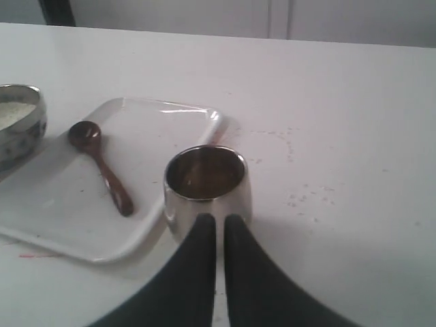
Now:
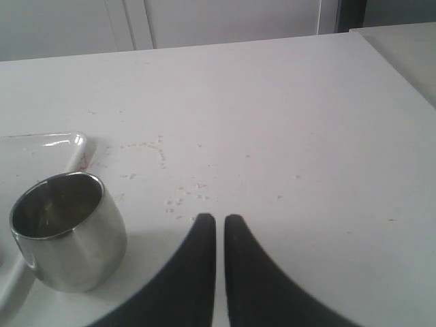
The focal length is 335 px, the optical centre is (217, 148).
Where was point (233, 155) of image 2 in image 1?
[367, 165]
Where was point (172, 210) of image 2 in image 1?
[294, 205]
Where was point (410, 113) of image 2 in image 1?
out of view
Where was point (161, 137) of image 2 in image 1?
[291, 129]
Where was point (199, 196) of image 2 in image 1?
[325, 199]
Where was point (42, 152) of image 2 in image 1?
[181, 120]
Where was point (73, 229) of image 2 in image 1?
[214, 199]
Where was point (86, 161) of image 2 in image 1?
[217, 136]
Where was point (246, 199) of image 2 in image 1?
[376, 215]
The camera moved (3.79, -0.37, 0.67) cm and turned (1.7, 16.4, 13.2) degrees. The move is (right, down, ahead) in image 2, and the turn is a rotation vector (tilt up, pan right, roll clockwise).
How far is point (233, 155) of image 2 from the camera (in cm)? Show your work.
Match in image 1: (367, 165)
Lens distortion: small
Corrected for the turn = (367, 165) rotated by (-1.7, -16.4, -13.2) degrees = (264, 152)
Parallax in x = 264 - 233 = 31 px
Pixels from centre = 264 - 217 = 47 px
Depth = (focal length × move right - pixels from centre × move ahead) / parallax = (335 × 3.79 - 47 × 0.67) / 31 = (1269.65 - 31.49) / 31 = 1238.16 / 31 = 39.9 cm
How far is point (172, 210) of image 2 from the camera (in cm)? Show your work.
Match in image 1: (294, 205)
Lens distortion: small
Corrected for the turn = (294, 205) rotated by (-1.7, -16.4, -13.2) degrees = (210, 206)
Parallax in x = 210 - 172 = 38 px
Pixels from centre = 210 - 217 = -7 px
Depth = (focal length × move right - pixels from centre × move ahead) / parallax = (335 × 3.79 - (-7) × 0.67) / 38 = (1269.65 - (-4.69)) / 38 = 1274.34 / 38 = 33.5 cm
